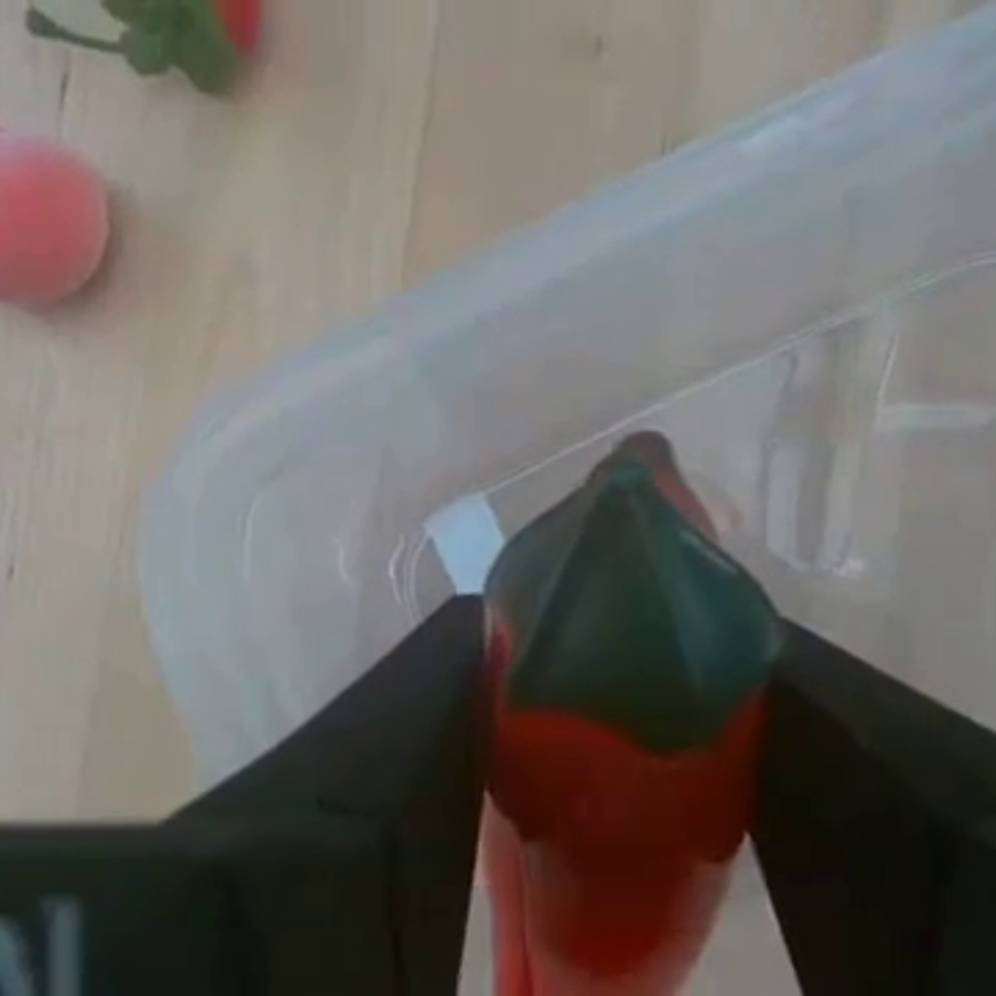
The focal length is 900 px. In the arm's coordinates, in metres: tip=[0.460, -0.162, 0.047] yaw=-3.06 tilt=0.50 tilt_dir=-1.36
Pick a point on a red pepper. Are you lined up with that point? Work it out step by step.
Red pepper: pixel (626, 693)
Where the gripper would land: (582, 649)
Gap right in the image ≈ 0.003 m
Gap up in the image ≈ -0.003 m
Image right, in the arm's axes = (cos(yaw), sin(yaw)) = (cos(-3.06), sin(-3.06)) = (-0.997, -0.082)
Image up, in the arm's axes = (-sin(yaw), cos(yaw)) = (0.082, -0.997)
Move = gap right · image right + gap up · image up = 0.003 · (-0.997, -0.082) + (-0.003) · (0.082, -0.997) = (-0.003, 0.003) m
New position = tip + move = (0.460, -0.162) + (-0.003, 0.003) = (0.457, -0.159) m
Length of the move = √((-0.003)² + 0.003²) = 0.004 m
Lined up (within 0.02 m)? 0.004 < 0.02, so yes
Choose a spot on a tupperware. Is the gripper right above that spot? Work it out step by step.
Tupperware: pixel (944, 413)
Where the gripper would land: (582, 649)
Gap right in the image ≈ 0.065 m
Gap up in the image ≈ 0.040 m
Image right, in the arm's axes = (cos(yaw), sin(yaw)) = (cos(-3.06), sin(-3.06)) = (-0.997, -0.082)
Image up, in the arm's axes = (-sin(yaw), cos(yaw)) = (0.082, -0.997)
Move = gap right · image right + gap up · image up = 0.065 · (-0.997, -0.082) + 0.040 · (0.082, -0.997) = (-0.062, -0.045) m
New position = tip + move = (0.460, -0.162) + (-0.062, -0.045) = (0.398, -0.207) m
Length of the move = √((-0.062)² + (-0.045)²) = 0.077 m
Lined up (within 0.02 m)? 0.077 ≥ 0.02, so no
